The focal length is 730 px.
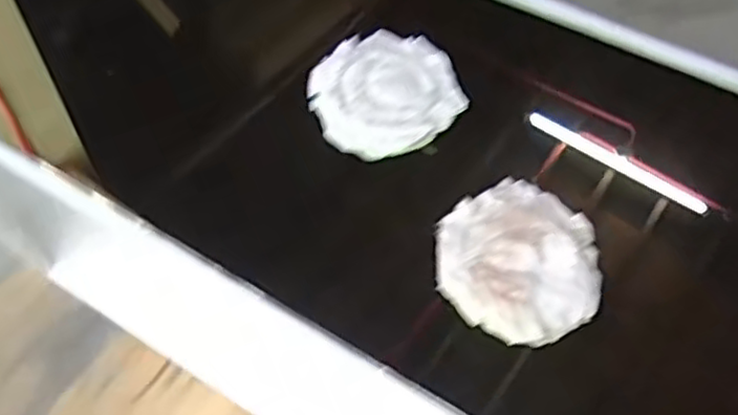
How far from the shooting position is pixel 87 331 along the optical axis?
4.651ft

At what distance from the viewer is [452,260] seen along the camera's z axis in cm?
80.3

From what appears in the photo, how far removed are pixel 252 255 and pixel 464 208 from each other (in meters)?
1.69

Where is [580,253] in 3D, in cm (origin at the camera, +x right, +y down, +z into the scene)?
(22.8, 4.9, 78.3)

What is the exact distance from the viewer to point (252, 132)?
2452 mm

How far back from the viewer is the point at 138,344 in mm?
1431

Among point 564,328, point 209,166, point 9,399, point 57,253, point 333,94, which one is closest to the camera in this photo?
point 564,328

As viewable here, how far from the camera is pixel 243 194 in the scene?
242.7 centimetres

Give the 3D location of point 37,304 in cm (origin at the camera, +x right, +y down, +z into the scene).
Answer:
(-62.9, 18.4, 137.6)

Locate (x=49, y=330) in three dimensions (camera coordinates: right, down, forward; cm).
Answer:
(-60.3, 23.3, 137.3)

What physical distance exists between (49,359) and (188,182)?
112.4 centimetres

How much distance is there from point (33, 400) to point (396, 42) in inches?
36.06

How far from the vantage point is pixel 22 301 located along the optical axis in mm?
1361

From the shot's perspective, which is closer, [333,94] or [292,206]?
[333,94]

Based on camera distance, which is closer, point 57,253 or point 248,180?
point 57,253

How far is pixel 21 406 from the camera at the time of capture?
128.8cm

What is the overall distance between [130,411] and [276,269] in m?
1.14

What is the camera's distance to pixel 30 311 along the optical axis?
1.36m

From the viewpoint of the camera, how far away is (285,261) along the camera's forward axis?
246.3cm

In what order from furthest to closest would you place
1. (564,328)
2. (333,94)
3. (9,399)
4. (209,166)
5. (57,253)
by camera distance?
(209,166) → (57,253) → (9,399) → (333,94) → (564,328)

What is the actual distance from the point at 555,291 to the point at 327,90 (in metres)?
0.38

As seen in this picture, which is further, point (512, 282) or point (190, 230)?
point (190, 230)

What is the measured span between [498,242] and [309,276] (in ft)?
5.58
